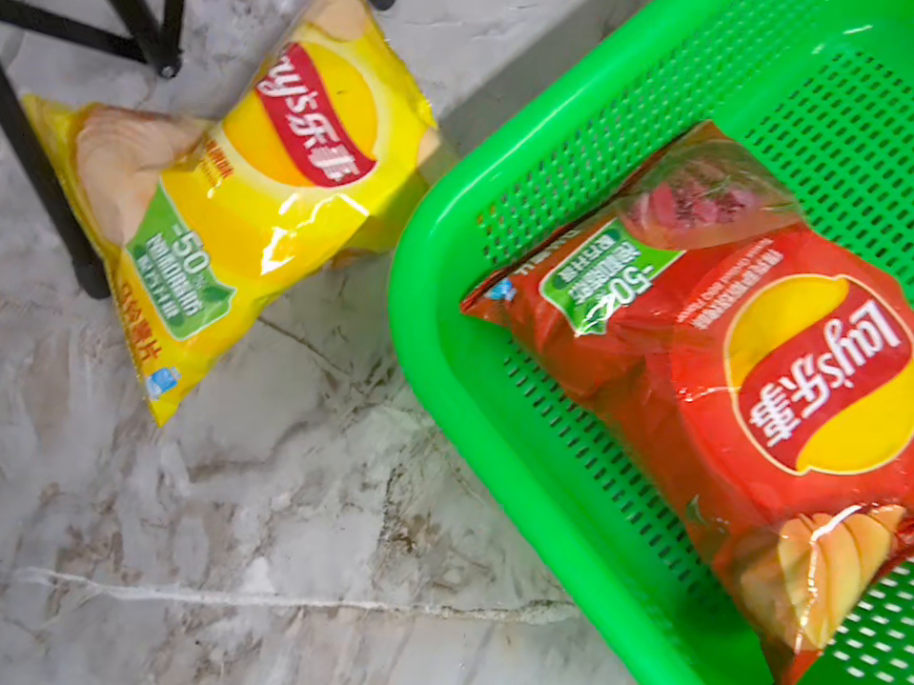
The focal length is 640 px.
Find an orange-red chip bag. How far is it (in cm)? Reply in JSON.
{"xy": [815, 433], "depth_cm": 24.7}
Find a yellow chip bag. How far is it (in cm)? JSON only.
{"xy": [217, 211], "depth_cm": 28.5}
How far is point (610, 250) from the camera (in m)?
0.283
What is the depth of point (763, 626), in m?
0.251
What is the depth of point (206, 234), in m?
0.286
